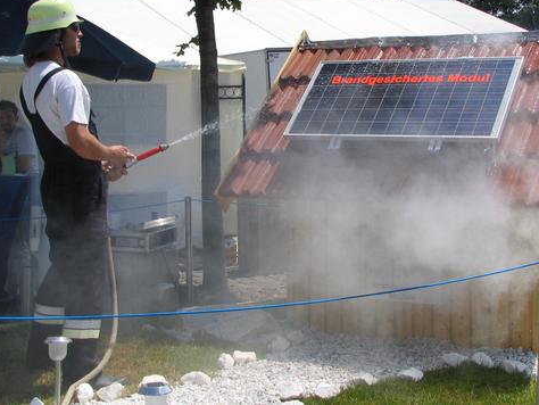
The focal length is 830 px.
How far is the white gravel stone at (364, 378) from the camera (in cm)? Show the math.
Opposite edges: (350, 378), (379, 379)
Physical size ≈ 17.9 cm
Apparent size = √((379 - 350)² + (379 - 378)²) = 29 px
Distance = focal length × physical size / apparent size = 830 × 17.9 / 29 = 512.3 cm
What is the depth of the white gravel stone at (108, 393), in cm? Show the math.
Opposite edges: (97, 397), (124, 386)
Physical size ≈ 17.6 cm
Apparent size = √((124 - 97)² + (397 - 386)²) = 29 px
Distance = focal length × physical size / apparent size = 830 × 17.6 / 29 = 503.7 cm
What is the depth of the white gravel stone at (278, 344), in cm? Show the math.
Opposite edges: (267, 345), (290, 345)
Physical size ≈ 16.8 cm
Apparent size = 290 - 267 = 23 px
Distance = focal length × physical size / apparent size = 830 × 16.8 / 23 = 606.3 cm
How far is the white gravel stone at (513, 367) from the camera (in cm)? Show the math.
Opposite edges: (501, 365), (528, 368)
Physical size ≈ 17.9 cm
Apparent size = √((528 - 501)² + (368 - 365)²) = 27 px
Distance = focal length × physical size / apparent size = 830 × 17.9 / 27 = 550.3 cm
